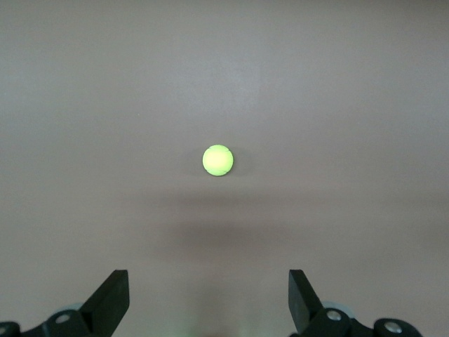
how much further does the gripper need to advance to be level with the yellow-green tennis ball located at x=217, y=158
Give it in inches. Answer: 16.1
